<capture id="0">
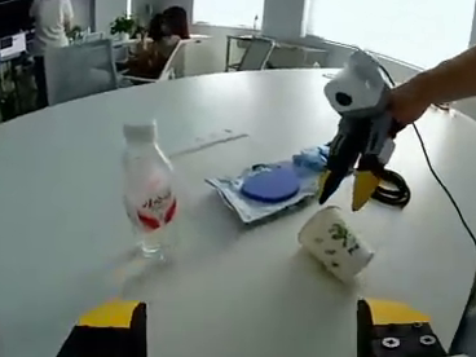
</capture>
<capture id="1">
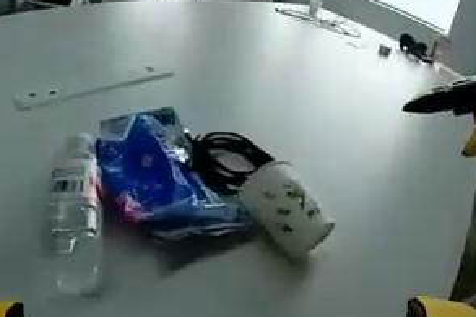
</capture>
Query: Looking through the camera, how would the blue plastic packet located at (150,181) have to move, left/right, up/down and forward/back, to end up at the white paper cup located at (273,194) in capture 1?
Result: Right by 12.0 cm / down by 1.1 cm / back by 1.5 cm.
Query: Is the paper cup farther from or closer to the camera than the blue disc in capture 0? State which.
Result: Closer.
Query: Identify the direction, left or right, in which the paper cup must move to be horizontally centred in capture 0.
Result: Left.
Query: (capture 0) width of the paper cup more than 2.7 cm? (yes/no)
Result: Yes.
